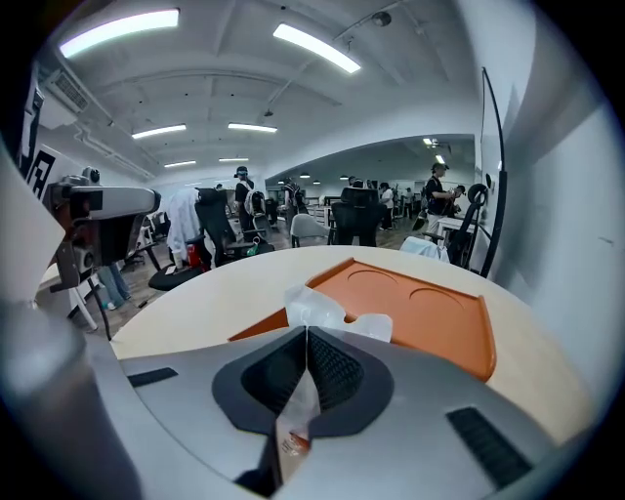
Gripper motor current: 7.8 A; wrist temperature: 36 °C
Question: Camera-to-pixel (355,141) range in m? Number only.
Answer: 2.72

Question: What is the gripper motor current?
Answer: 7.8 A

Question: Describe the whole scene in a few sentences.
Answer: A gripper reaches over a round, pale tabletop that holds an orange tray and some crumpled, translucent plastic. Behind it is a large room with office chairs, desks and several people standing about. Long lights hang from a white ceiling, and part of another robot can be seen on the left.

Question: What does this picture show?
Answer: It shows a wide-angle view from a robot's gripper over a round table with an orange tray, in a busy open workspace.

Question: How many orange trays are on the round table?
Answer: One

Question: Tell me if the orange box at (419,313) is nearer to the camera than 0.1 meters. (Y/N)
Answer: N

